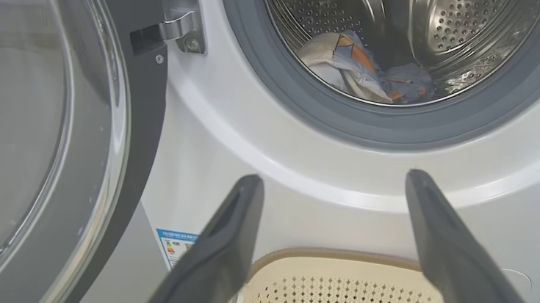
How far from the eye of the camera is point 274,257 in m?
0.445

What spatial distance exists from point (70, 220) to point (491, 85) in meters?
0.339

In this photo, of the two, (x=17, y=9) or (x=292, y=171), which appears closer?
(x=17, y=9)

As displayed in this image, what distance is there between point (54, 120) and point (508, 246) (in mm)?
440

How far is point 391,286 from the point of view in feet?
1.457

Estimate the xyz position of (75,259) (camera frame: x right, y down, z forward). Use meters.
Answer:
(-0.093, 0.052, 0.201)

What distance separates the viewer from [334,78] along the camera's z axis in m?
0.426

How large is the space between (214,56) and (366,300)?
1.161 feet

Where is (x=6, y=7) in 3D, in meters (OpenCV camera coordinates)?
(-0.127, -0.071, 0.192)

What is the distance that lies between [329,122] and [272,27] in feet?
0.345

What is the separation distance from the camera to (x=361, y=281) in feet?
1.481

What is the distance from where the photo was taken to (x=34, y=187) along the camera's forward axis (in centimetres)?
24.6

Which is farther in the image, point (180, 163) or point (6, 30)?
point (180, 163)

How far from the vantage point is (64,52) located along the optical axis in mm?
224

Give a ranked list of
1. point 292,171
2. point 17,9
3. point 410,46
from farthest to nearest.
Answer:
point 410,46 → point 292,171 → point 17,9

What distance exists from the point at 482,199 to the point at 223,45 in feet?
0.982

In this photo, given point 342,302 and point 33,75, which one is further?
point 342,302

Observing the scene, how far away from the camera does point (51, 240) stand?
223mm

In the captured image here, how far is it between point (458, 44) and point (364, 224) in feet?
1.154

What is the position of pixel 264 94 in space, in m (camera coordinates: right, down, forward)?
(-0.004, -0.054, 0.349)

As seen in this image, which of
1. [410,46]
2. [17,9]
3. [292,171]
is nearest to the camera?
[17,9]

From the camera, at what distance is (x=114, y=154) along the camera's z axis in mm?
199

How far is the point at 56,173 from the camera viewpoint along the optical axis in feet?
0.813
